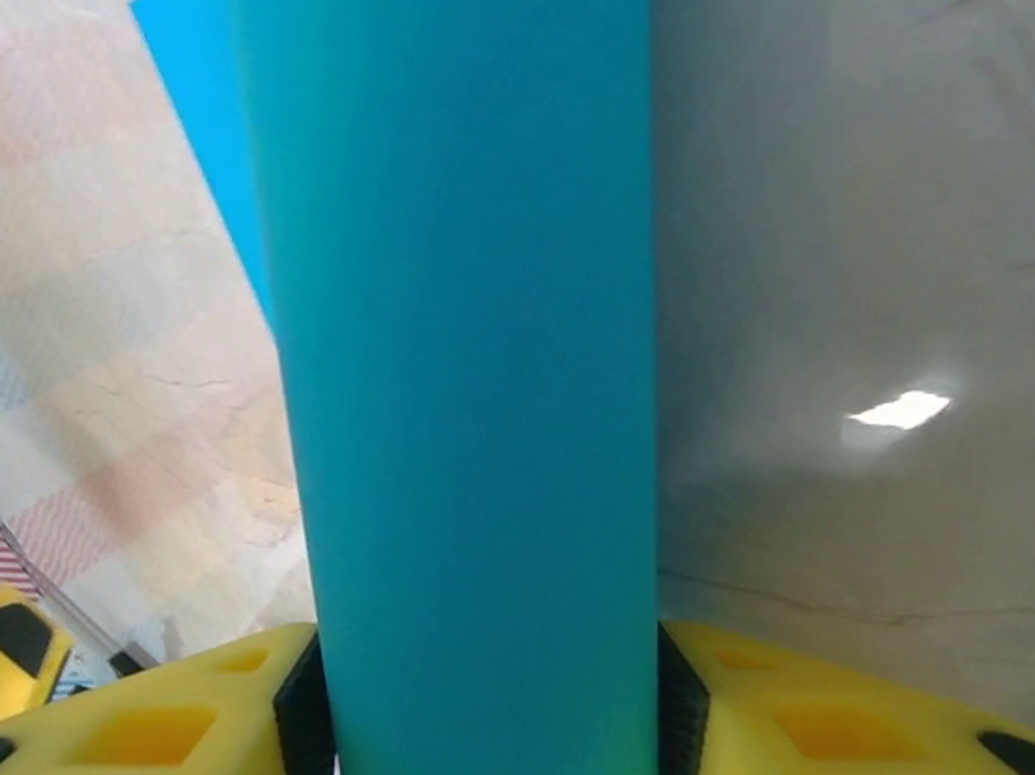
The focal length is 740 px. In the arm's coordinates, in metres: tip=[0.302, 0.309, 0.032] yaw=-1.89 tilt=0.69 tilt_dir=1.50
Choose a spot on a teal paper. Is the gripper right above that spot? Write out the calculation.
Teal paper: at (451, 88)
Going straight down, the gripper lands at: (488, 658)
Gap right in the picture ≈ -0.003 m
Gap up in the picture ≈ 0.069 m
Picture right, in the arm's axes = (cos(yaw), sin(yaw)) = (cos(-1.89), sin(-1.89)) = (-0.314, -0.949)
Picture up, in the arm's axes = (-sin(yaw), cos(yaw)) = (0.949, -0.314)
Move = gap right · picture right + gap up · picture up = -0.003 · (-0.314, -0.949) + 0.069 · (0.949, -0.314) = (0.066, -0.019) m
Target = tip + move = (0.302, 0.309) + (0.066, -0.019) = (0.368, 0.290) m
Length of the move = √(0.066² + (-0.019)²) = 0.069 m
Lined up (within 0.02 m)? 0.069 ≥ 0.02, so no
